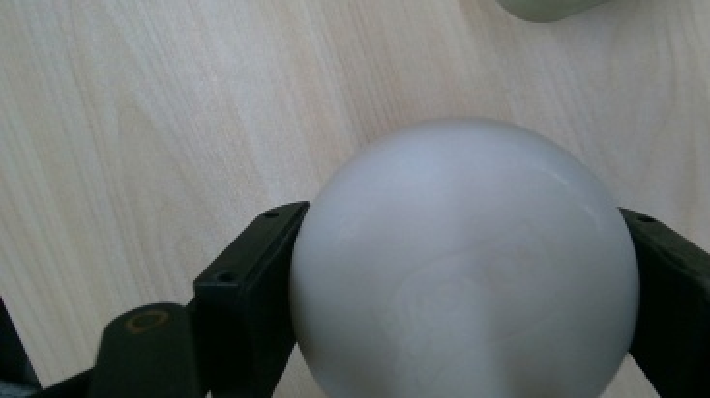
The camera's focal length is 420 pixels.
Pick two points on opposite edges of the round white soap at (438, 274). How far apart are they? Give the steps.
Real span ~ 5.8 cm
Edges: (293, 274), (637, 274)
Apparent span = 637 - 293 = 344 px
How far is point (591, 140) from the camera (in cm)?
15.1
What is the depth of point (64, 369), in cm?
15.7
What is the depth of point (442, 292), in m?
0.064
